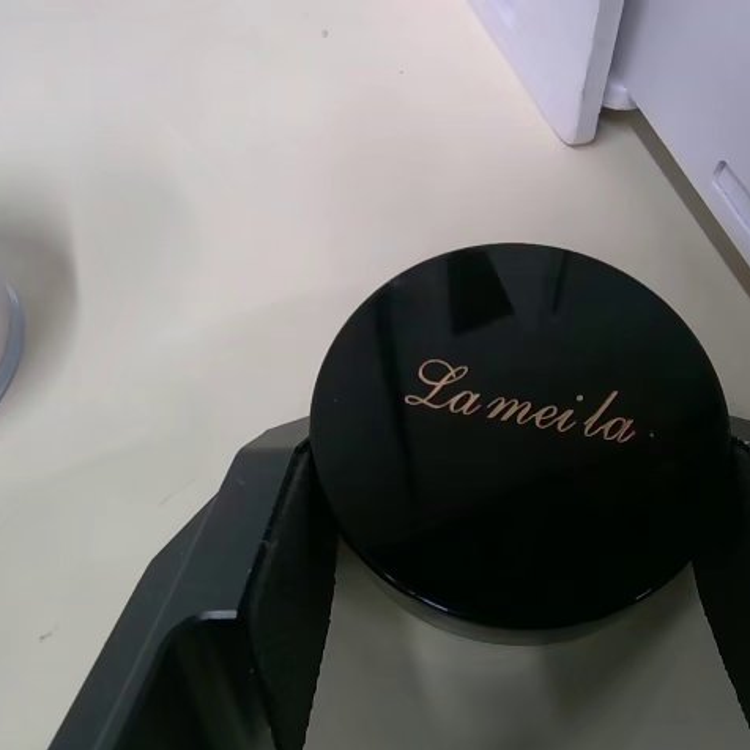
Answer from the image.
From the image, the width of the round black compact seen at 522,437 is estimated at 5 cm.
